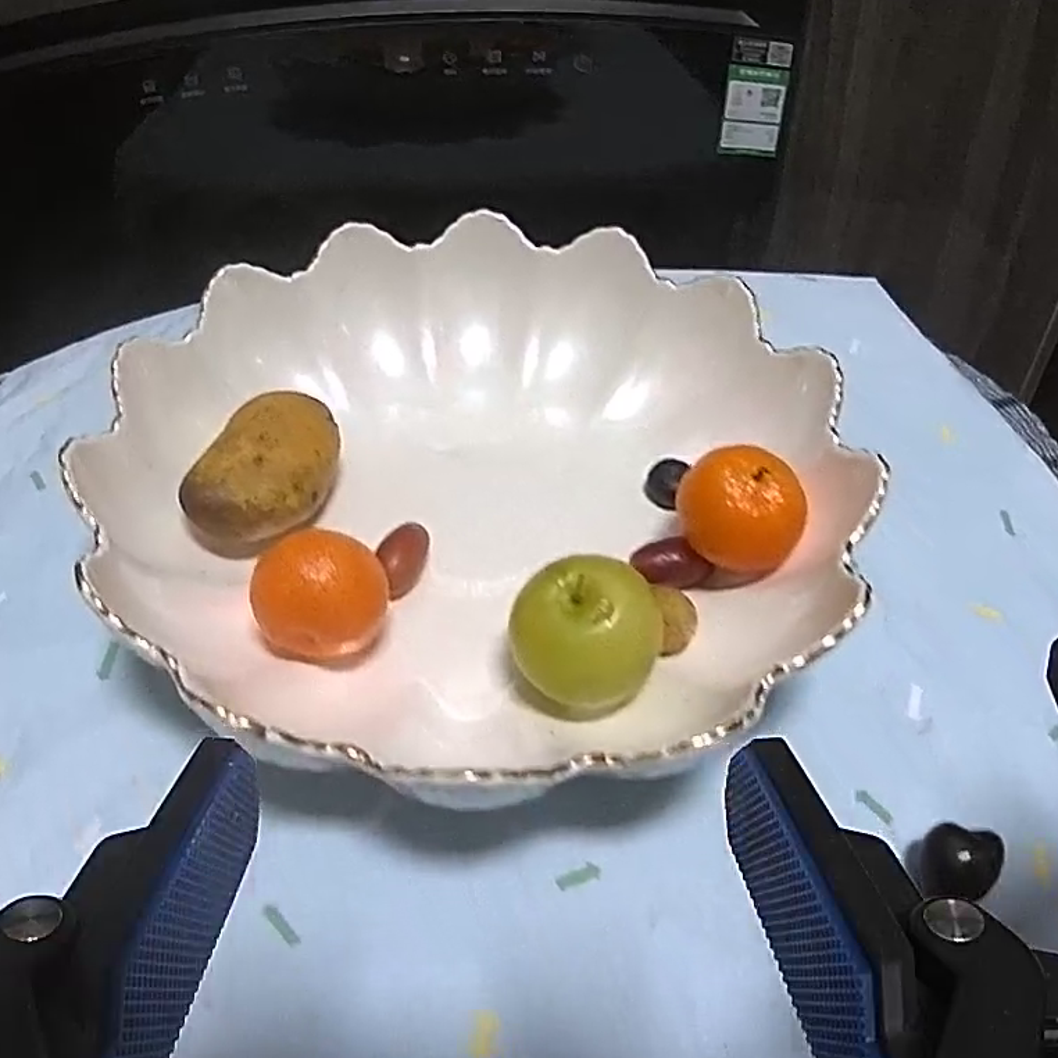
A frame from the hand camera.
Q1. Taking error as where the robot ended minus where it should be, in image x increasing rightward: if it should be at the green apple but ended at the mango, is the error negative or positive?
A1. Negative

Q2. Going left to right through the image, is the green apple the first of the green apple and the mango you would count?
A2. No

